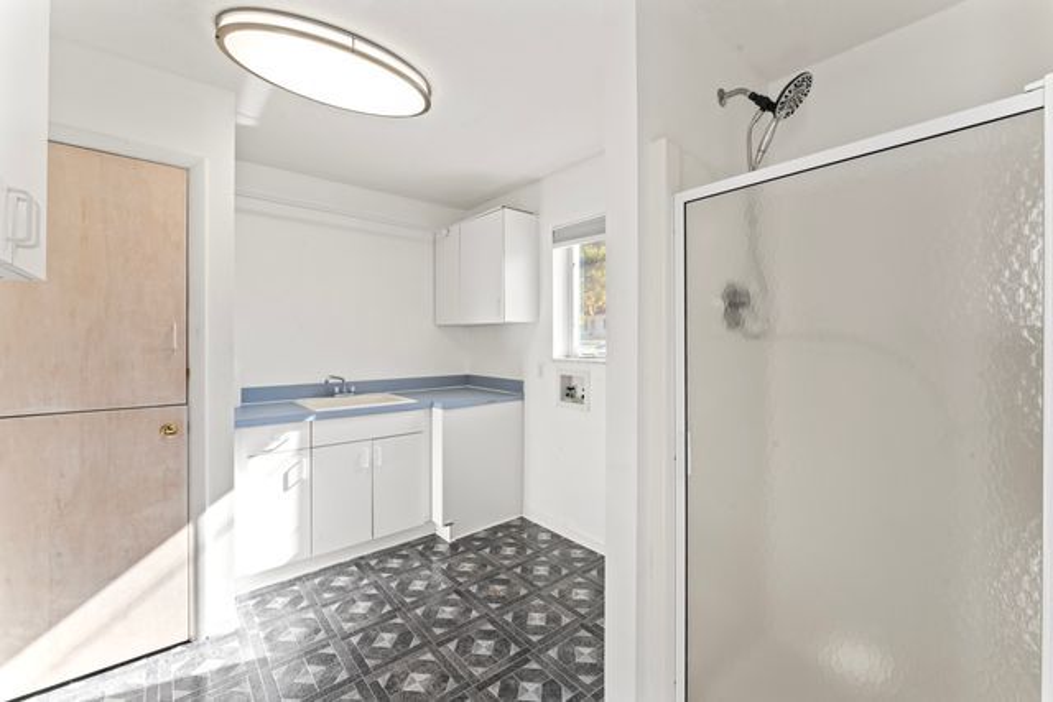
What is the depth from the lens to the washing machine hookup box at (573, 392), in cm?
278.2
